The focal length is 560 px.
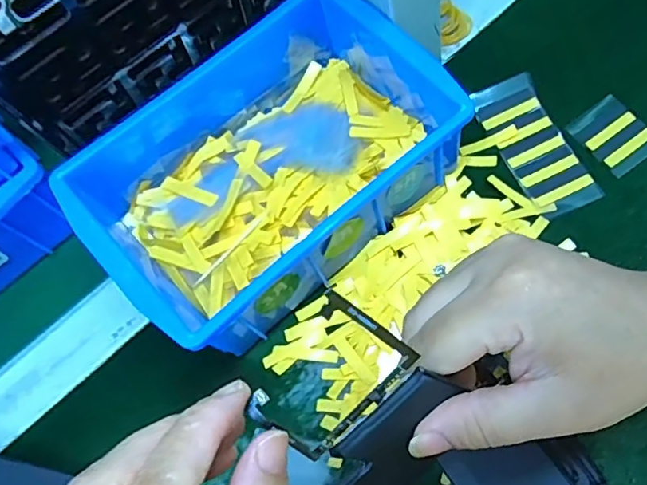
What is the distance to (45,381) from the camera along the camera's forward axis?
35.6cm

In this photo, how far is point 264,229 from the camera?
341mm

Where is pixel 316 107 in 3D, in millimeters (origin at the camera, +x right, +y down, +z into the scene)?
(-2, -87, 378)

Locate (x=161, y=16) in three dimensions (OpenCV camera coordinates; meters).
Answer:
(-0.088, -0.128, 0.354)

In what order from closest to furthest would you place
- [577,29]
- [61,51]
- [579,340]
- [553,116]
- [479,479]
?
1. [579,340]
2. [479,479]
3. [61,51]
4. [553,116]
5. [577,29]

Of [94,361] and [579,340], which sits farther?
[94,361]

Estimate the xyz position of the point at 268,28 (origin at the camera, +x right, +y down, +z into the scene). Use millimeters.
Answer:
(-29, -126, 356)

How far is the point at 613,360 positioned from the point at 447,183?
199mm

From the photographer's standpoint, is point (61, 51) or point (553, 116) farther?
point (553, 116)

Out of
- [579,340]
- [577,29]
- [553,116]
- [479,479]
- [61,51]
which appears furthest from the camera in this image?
[577,29]

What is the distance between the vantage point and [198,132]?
1.227 ft

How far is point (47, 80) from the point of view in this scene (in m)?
0.334

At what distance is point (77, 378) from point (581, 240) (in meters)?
0.308

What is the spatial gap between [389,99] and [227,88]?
100 mm

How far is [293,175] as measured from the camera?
0.355 m

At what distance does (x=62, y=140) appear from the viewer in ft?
1.234

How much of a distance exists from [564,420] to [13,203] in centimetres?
31.6

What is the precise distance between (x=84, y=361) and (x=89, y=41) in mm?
179

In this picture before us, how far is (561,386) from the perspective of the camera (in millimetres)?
167

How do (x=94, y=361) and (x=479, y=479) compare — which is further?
(x=94, y=361)

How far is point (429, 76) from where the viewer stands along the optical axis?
31.2cm

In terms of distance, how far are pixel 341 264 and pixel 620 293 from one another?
0.194 metres

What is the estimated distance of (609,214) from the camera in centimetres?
31.9
